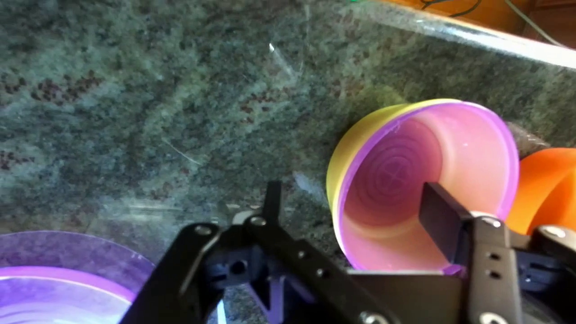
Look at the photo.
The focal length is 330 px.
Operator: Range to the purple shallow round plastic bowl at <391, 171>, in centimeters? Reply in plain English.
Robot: The range from the camera to the purple shallow round plastic bowl at <391, 171> is 23.2 centimeters.
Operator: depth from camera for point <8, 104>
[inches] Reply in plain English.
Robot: From the viewpoint of this photo, point <8, 104> is 6.7 inches away.
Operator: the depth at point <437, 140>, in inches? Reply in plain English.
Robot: Relative to the camera, point <437, 140> sits at a depth of 8.7 inches.
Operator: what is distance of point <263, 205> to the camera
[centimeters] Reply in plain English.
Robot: The distance between the lens and point <263, 205> is 13.4 centimeters.
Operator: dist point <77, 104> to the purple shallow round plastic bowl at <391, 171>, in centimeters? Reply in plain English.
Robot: The estimated distance from the purple shallow round plastic bowl at <391, 171> to point <77, 104> is 19.7 centimeters.
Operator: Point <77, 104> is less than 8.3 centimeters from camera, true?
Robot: No
